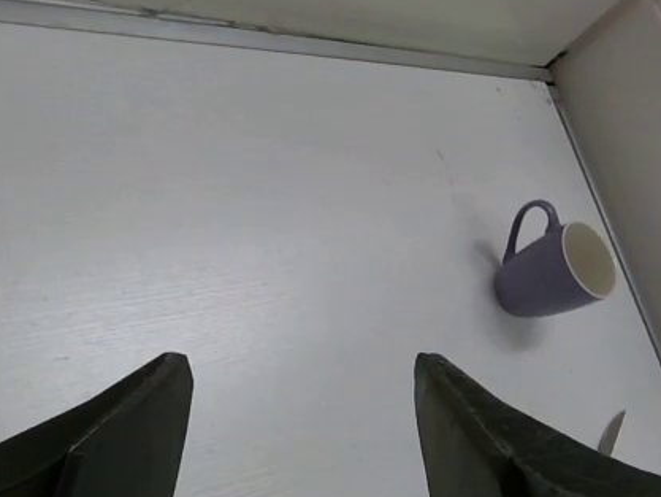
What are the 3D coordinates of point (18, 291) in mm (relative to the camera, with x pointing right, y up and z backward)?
(-212, -29, -415)

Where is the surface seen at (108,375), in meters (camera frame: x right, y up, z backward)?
(-0.155, -0.088, -0.424)

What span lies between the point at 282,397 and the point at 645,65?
2.242 ft

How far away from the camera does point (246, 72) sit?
60.5cm

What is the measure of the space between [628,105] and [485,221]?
0.326m

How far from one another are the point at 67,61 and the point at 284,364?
0.301 meters

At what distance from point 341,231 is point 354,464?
0.213 meters

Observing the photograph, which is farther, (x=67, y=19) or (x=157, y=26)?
(x=157, y=26)

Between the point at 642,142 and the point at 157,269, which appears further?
the point at 642,142

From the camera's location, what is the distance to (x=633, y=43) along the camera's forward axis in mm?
856

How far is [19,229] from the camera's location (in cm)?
43.3

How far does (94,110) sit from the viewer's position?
0.503 m

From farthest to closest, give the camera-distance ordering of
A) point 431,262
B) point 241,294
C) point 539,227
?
point 539,227 → point 431,262 → point 241,294

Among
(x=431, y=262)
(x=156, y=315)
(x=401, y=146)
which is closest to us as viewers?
(x=156, y=315)

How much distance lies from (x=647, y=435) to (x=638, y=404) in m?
0.038

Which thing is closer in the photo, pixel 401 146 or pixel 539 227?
pixel 401 146

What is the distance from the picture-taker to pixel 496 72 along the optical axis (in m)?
0.844

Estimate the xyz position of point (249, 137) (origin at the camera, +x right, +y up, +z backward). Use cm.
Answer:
(-7.4, 10.0, -57.6)

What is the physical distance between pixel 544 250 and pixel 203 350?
0.344 m

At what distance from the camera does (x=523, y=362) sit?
0.650 metres

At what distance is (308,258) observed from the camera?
0.554 metres

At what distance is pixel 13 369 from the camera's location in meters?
0.395

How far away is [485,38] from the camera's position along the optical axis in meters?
0.818
